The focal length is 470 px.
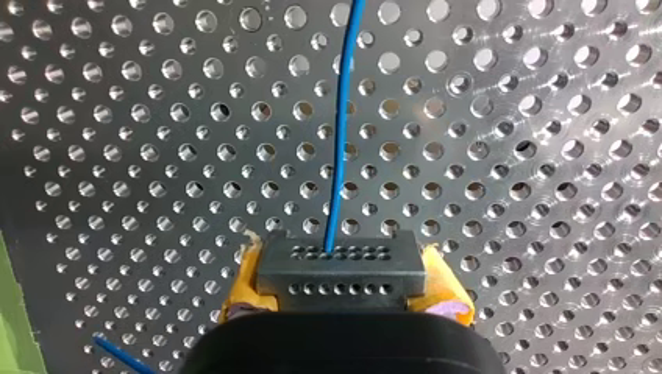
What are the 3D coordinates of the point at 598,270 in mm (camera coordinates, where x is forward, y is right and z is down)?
(234, 132, 35)

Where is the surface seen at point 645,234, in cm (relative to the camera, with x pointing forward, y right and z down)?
(22.3, 14.8, 1.6)

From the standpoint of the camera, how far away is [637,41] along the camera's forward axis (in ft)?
0.62

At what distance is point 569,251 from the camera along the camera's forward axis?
23.1 cm

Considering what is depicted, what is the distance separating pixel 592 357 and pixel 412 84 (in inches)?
6.97

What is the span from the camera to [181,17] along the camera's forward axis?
0.21 metres

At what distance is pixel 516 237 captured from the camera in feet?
0.76

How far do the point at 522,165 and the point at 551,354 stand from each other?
112 mm

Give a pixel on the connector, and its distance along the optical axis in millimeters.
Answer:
(339, 268), 113 millimeters

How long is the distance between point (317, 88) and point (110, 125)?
4.18 inches

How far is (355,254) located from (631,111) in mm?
155

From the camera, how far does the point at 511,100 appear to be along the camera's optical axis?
0.673ft

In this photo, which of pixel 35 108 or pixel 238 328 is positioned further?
pixel 35 108

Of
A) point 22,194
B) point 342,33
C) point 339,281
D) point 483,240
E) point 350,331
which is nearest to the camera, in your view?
point 350,331

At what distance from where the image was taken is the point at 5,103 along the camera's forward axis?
0.24 meters

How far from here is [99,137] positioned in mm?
237

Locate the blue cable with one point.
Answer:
(341, 117)

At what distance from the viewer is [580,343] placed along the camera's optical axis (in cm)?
25.1

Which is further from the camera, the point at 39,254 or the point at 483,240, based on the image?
the point at 39,254
